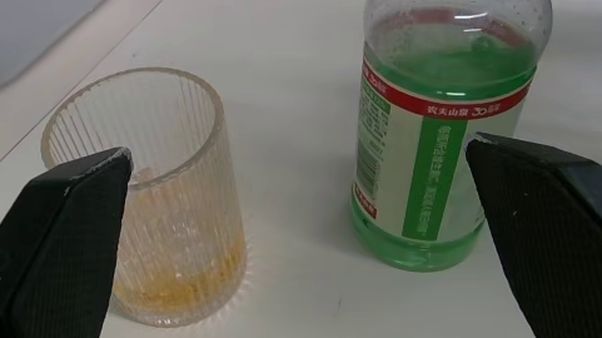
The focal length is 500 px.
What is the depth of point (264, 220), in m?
0.254
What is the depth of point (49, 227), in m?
0.066
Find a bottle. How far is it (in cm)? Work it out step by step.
Location: (457, 14)
Edge pixels: (366, 24), (544, 47)
Apparent size = sqrt((544 - 366)^2 + (47 - 24)^2) = 179 px
Real size: about 5.9 cm
Distance = focal length * real size / apparent size = 500 * 5.9 / 179 = 16.5 cm
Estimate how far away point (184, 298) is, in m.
0.207
